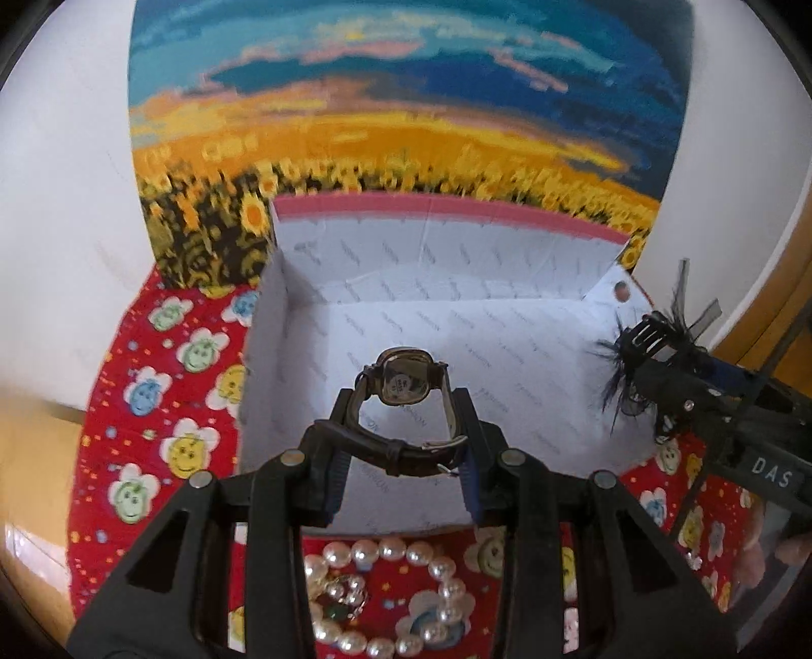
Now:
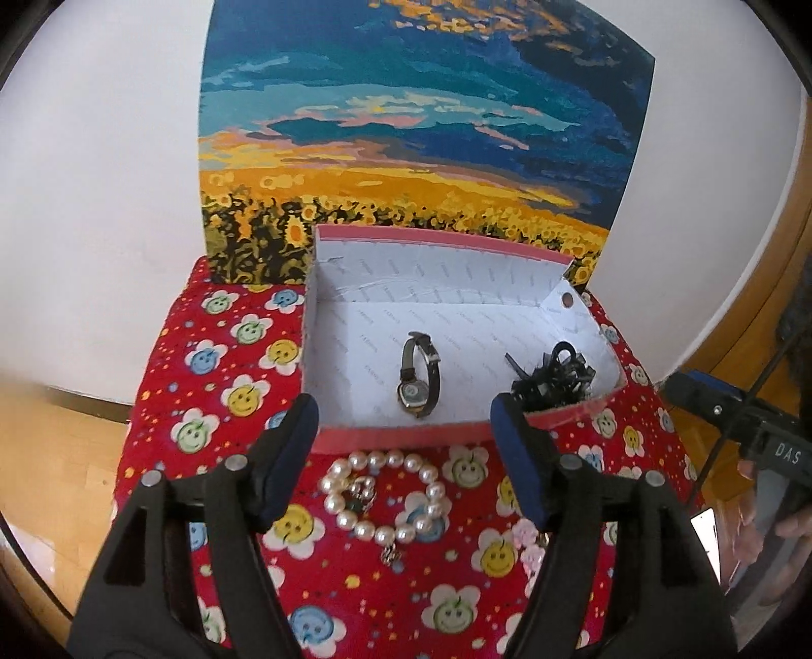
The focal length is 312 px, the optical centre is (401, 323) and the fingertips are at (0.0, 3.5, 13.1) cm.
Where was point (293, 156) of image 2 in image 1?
[241, 111]
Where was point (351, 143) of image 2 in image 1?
[319, 83]
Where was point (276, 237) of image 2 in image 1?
[230, 224]
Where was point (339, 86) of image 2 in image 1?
[298, 14]
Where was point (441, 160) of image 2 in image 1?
[451, 101]
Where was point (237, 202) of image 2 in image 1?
[177, 182]
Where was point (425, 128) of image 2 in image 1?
[424, 59]
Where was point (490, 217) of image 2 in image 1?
[521, 181]
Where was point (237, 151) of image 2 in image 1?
[172, 117]
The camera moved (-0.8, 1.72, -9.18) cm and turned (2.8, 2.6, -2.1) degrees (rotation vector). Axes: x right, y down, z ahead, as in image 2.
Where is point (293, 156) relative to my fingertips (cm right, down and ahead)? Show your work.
Match in image 1: (241, 111)
Lens distortion: too large to triangulate
Depth ≈ 24.2 cm
Right of the camera ≈ -9.8 cm
Down from the camera ≈ -15.2 cm
Offset = (right, down, depth) - fingertips = (-9.8, -15.2, 24.2) - (0.0, 3.5, 13.1) = (-9.8, -18.7, 11.1) cm
Between the fingers? no
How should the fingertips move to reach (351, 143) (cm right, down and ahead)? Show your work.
Match in image 1: (319, 83)
Lens distortion: too large to triangulate
Depth ≈ 24.5 cm
Right of the camera ≈ -4.5 cm
Down from the camera ≈ -16.3 cm
Offset = (right, down, depth) - fingertips = (-4.5, -16.3, 24.5) - (0.0, 3.5, 13.1) = (-4.5, -19.8, 11.4) cm
Between the fingers? no
